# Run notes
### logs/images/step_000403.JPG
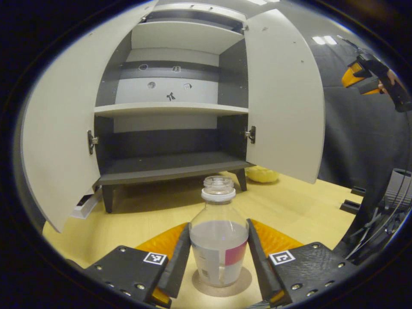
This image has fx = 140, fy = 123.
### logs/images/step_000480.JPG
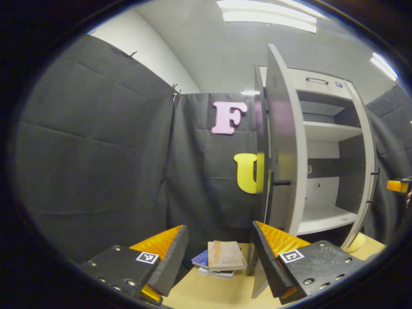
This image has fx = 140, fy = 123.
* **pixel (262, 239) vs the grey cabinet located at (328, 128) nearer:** pixel (262, 239)
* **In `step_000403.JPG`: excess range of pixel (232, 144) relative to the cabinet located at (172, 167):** 13.8cm
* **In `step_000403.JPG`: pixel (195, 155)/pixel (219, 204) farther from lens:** pixel (195, 155)
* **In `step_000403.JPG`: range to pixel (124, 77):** 45.7cm
